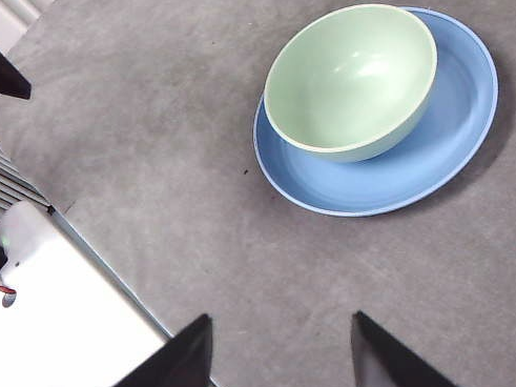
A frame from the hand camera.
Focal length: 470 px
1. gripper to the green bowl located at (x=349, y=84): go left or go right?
Easy: right.
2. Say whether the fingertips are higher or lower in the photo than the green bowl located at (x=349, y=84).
The fingertips are lower in the photo.
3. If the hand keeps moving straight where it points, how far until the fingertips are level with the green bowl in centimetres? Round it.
Looks like 32 centimeters.
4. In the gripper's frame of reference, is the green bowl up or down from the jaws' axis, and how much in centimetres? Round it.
3 centimeters up.
